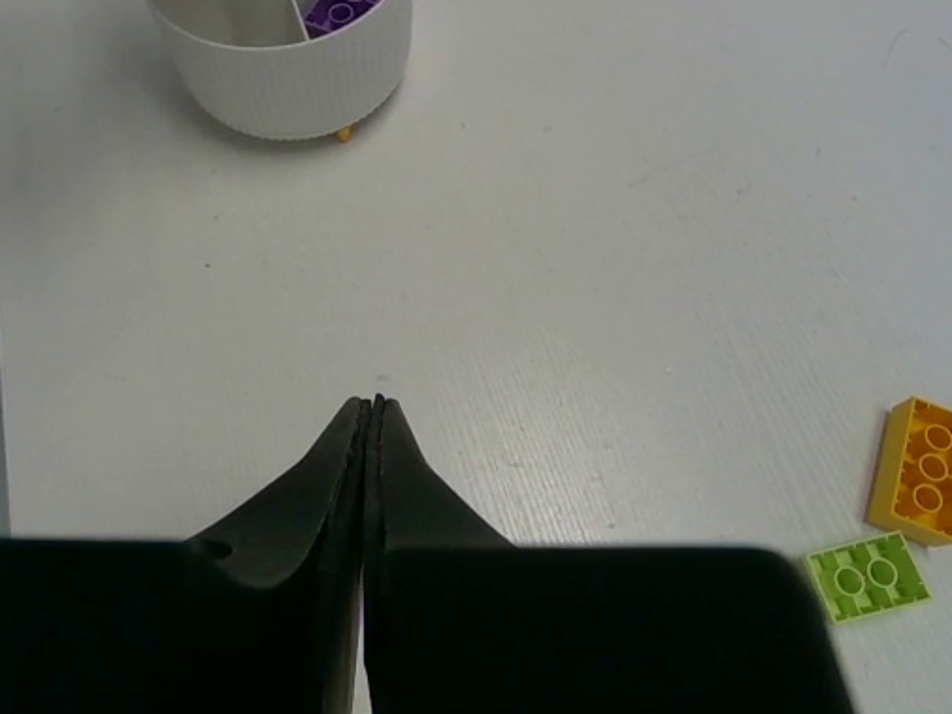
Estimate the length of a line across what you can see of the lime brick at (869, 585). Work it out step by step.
Physical size ≈ 3.2 cm
Endpoints: (856, 541), (877, 613)
Size in pixels = √((877 − 856)² + (613 − 541)²) = 75 px
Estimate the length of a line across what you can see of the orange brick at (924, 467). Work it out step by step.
Physical size ≈ 6.8 cm
Endpoints: (911, 538), (936, 403)
Size in pixels = √((936 − 911)² + (538 − 403)²) = 137 px
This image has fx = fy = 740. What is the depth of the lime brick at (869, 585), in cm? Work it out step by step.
Depth = focal length × physical size ÷ size in pixels = 740 × 3.2 ÷ 75 = 31.6 cm
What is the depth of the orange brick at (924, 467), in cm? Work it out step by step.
Depth = focal length × physical size ÷ size in pixels = 740 × 6.8 ÷ 137 = 36.7 cm
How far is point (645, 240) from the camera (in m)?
0.426
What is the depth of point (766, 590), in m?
0.033
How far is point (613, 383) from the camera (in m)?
0.393
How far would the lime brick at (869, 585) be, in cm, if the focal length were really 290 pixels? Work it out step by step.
Depth = focal length × physical size ÷ size in pixels = 290 × 3.2 ÷ 75 = 12.4 cm
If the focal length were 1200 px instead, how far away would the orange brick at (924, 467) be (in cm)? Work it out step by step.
Depth = focal length × physical size ÷ size in pixels = 1200 × 6.8 ÷ 137 = 59.6 cm
